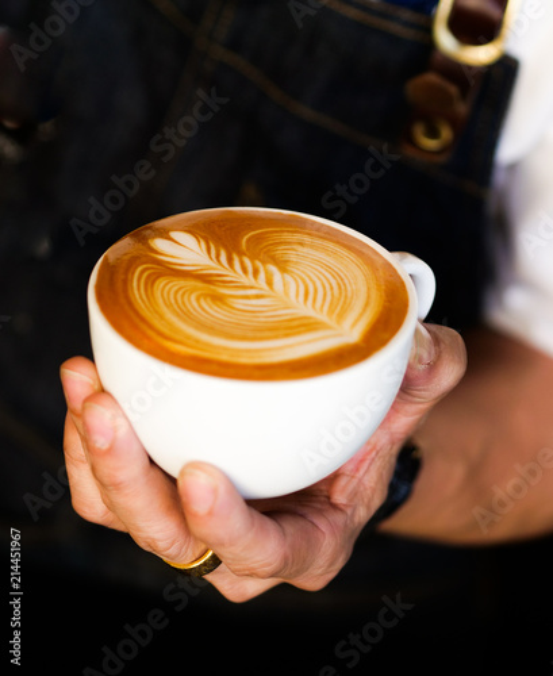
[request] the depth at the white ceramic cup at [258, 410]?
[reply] 31.0 centimeters
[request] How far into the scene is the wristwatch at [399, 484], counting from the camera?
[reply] 46.2 centimeters
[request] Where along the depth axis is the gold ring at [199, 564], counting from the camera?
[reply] 38.6 centimeters
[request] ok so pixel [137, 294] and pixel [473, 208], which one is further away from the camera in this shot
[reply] Pixel [473, 208]
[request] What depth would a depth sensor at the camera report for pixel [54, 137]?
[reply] 55.0 centimeters
